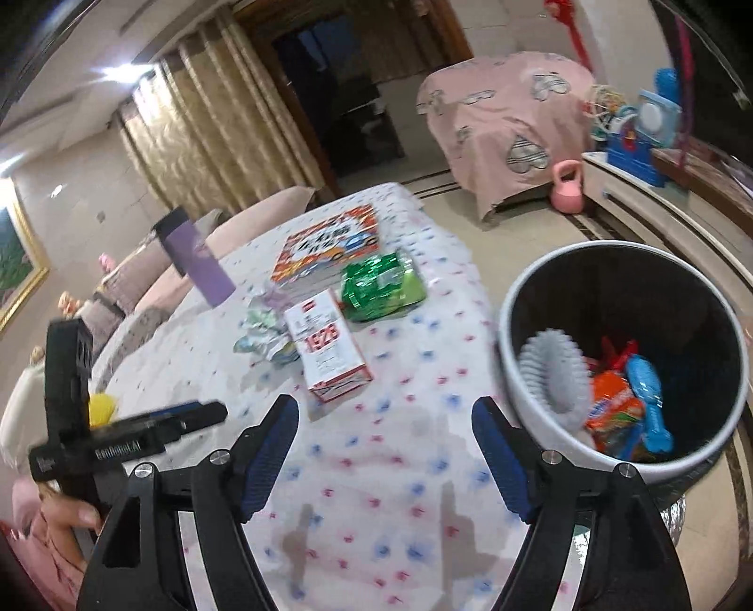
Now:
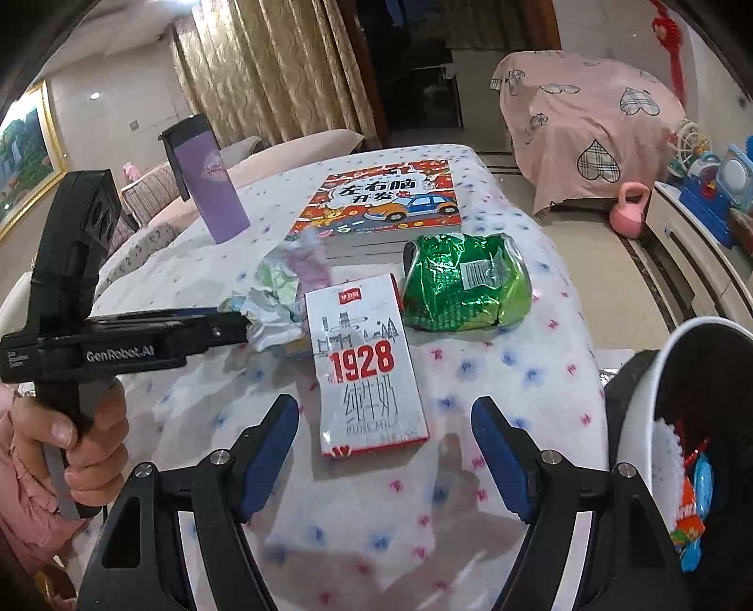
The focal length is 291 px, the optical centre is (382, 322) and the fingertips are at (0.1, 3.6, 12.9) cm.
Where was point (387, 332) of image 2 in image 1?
[332, 319]
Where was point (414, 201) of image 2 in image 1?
[349, 242]
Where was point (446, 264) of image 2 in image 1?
[367, 277]
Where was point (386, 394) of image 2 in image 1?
[337, 350]
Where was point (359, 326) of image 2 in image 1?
[317, 321]
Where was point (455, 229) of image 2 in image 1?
[374, 254]
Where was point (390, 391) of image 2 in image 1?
[339, 348]
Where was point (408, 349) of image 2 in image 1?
[347, 326]
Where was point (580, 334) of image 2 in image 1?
[466, 293]
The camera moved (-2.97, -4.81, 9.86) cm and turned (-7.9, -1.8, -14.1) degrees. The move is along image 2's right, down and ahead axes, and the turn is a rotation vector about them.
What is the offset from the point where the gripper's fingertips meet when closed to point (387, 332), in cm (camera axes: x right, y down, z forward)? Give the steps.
In image 1: (332, 319)
Lens distortion: small
With the camera's turn undone = (332, 319) rotated by (7.9, 1.8, 14.1) degrees = (348, 268)
Parallax in y = 268 - 332 = -64 px
Pixels from centre = 268 - 322 = -54 px
Depth = (focal length * move down - pixels from centre * move ahead) / parallax = (291 * (-4.81) - (-54) * 9.86) / (-64) = (-1399.71 - (-532.44)) / (-64) = -867.27 / (-64) = 13.6 cm
Right of the camera = (x - centre x) * depth / focal length = (387 - 382) * 13.6 / 291 = 0.2 cm
Down from the camera = (y - centre y) * depth / focal length = (332 - 322) * 13.6 / 291 = 0.5 cm
From the fingertips = (right, down, depth) - fingertips = (0.2, 0.5, 13.6) - (0.1, 3.6, 12.9) = (0.1, -3.1, 0.7) cm
Between the fingers? no
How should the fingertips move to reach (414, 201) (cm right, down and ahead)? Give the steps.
In image 1: (349, 242)
Lens distortion: too large to triangulate
Depth ≈ 25.4 cm
Right of the camera ≈ 3.0 cm
Down from the camera ≈ -11.3 cm
From the fingertips = (right, down, depth) - fingertips = (3.0, -11.3, 25.4) - (0.1, 3.6, 12.9) = (2.9, -14.9, 12.5) cm
Between the fingers? no
